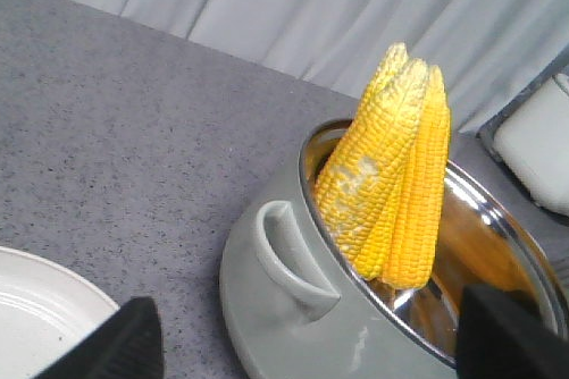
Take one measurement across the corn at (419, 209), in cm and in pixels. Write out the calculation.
Real span: about 15.6 cm
Opposite edges: (402, 288), (445, 98)
Apparent span = sqrt((445 - 402)^2 + (288 - 98)^2) = 195 px
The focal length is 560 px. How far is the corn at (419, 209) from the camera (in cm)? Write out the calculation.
Distance = focal length * real span / apparent span = 560 * 15.6 / 195 = 44.8 cm
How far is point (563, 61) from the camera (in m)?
0.94
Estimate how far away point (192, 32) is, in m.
0.70
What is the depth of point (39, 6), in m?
0.58
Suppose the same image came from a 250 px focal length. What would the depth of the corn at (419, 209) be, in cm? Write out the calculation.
Distance = focal length * real span / apparent span = 250 * 15.6 / 195 = 20.0 cm
